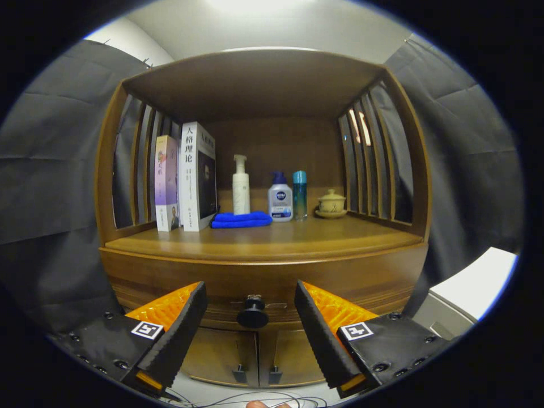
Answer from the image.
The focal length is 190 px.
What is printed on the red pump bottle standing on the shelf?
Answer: The pump bottle on the shelf is white, not red.
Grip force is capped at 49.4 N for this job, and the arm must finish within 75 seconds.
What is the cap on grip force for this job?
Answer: The grip force is capped at 49.4 N.
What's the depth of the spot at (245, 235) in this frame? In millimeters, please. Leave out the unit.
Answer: 336
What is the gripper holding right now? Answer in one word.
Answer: Nothing
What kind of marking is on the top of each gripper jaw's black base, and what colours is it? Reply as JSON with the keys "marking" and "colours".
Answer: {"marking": "square fiducial tag", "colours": ["black", "white"]}
